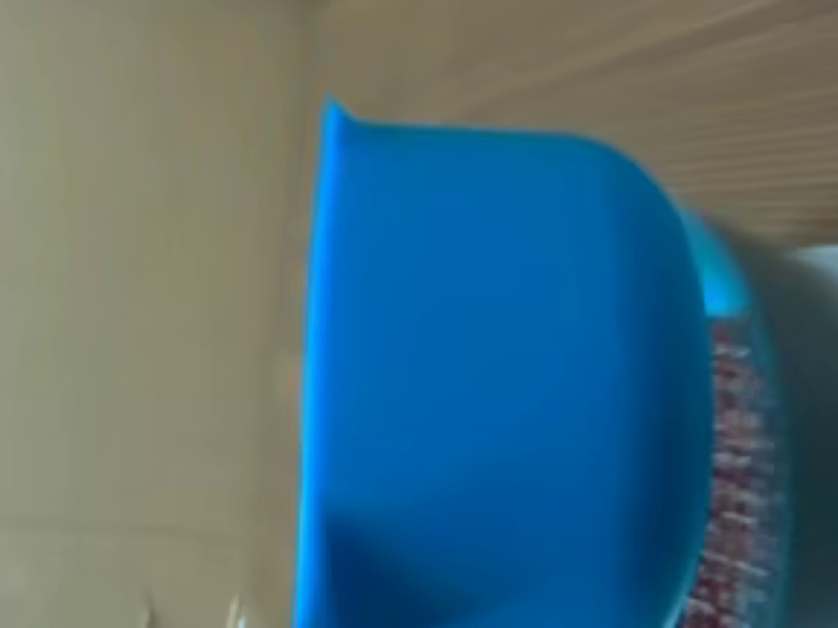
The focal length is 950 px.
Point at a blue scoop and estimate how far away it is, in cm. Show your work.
Location: (510, 399)
Edge pixels: (306, 400), (707, 419)
Size in the image = √((707 − 306)² + (419 − 400)²) = 401 px
Physical size ≈ 4.9 cm
Distance = focal length × physical size / size in the image = 950 × 4.9 / 401 = 11.6 cm
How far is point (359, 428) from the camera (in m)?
0.106
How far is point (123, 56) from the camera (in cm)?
89.4
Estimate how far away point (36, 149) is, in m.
0.876
